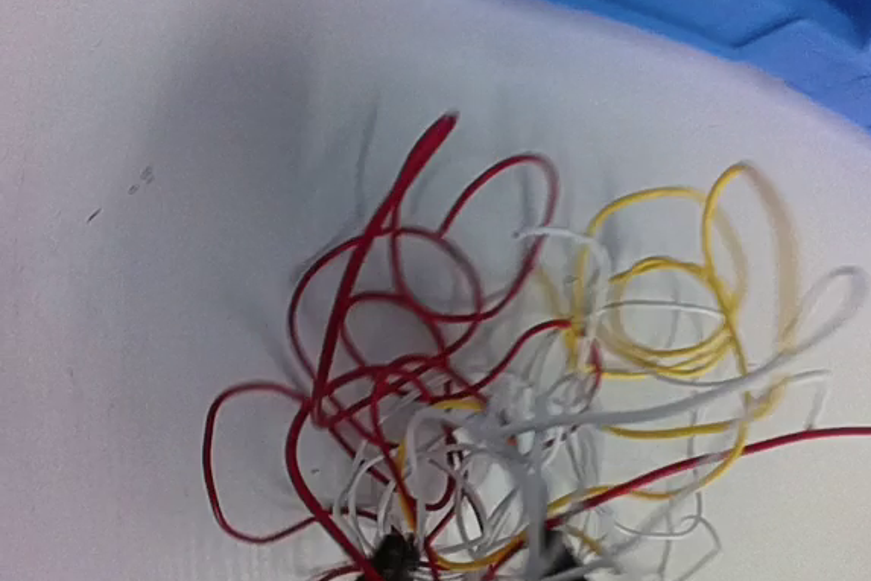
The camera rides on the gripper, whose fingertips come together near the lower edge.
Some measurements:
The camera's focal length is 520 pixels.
[request] Would you say the three-part blue bin at [859, 19] is less than 0.4 meters from the gripper's fingertips?
[reply] Yes
